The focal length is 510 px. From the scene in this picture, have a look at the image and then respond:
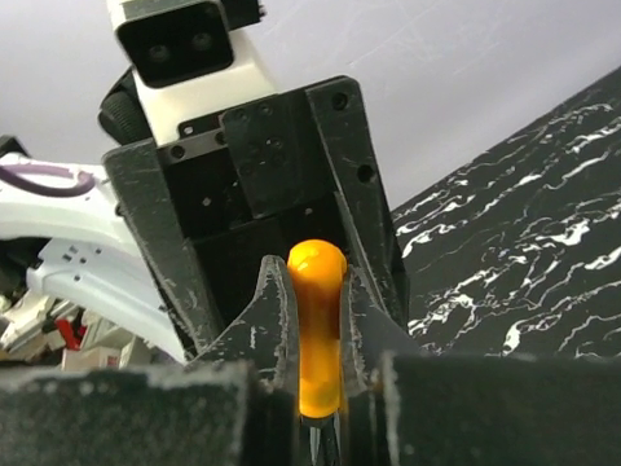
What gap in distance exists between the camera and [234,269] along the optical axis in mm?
222

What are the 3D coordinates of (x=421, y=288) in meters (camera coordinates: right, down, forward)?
(0.138, 0.068, 0.630)

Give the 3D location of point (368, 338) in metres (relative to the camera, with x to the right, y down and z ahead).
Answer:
(0.011, 0.019, 0.094)

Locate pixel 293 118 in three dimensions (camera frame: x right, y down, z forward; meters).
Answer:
(-0.007, -0.049, 0.214)

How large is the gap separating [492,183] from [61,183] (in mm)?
527

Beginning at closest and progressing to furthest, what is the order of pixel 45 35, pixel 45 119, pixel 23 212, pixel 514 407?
pixel 514 407
pixel 23 212
pixel 45 35
pixel 45 119

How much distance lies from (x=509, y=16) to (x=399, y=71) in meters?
0.17

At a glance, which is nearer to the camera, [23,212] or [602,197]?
[23,212]

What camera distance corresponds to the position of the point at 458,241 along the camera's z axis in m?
0.65

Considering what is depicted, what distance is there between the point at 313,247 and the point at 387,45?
0.63m

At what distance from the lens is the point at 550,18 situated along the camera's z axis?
2.252 ft

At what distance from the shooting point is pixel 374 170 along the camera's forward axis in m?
0.20

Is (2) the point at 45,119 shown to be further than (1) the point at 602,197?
Yes

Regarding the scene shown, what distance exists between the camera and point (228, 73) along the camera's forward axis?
217mm

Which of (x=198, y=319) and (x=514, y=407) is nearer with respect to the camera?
(x=514, y=407)

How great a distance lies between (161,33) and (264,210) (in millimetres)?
82

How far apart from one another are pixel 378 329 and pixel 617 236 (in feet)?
1.67

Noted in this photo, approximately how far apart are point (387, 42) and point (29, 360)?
1.23 metres

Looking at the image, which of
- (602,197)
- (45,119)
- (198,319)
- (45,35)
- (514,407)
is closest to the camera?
(514,407)

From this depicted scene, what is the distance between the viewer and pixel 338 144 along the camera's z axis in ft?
0.67

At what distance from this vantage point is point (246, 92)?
0.718ft

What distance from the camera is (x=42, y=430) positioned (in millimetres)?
36

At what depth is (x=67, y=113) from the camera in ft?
2.37
